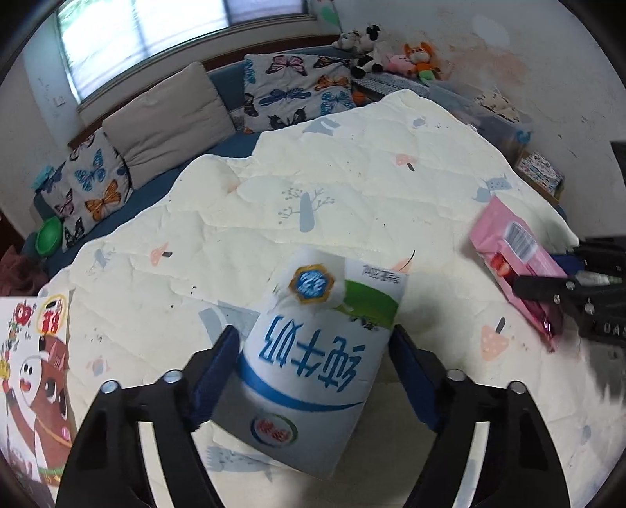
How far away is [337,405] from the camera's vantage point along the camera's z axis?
8.7 cm

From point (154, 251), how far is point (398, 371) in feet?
0.753

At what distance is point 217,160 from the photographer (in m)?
0.250

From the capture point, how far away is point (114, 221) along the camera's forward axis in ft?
2.696

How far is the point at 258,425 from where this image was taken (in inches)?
3.37

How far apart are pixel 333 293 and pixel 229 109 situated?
1.307 metres

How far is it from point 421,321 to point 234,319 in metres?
0.125

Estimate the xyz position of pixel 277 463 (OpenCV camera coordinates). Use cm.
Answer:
(-2.0, 11.4, 10.3)

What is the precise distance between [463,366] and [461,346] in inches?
0.55

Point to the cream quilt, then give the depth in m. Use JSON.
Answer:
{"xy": [351, 175], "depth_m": 0.226}

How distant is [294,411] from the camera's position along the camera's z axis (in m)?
0.087

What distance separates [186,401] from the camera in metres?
0.063

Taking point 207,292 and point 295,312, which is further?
point 207,292

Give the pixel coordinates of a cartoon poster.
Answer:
[31,371]

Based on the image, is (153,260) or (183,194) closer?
(153,260)

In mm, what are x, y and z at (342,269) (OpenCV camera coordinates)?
(15, 2, 120)

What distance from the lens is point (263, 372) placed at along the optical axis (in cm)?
9.7

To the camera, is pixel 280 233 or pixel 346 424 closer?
pixel 346 424

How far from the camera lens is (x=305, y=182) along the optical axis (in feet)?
0.746
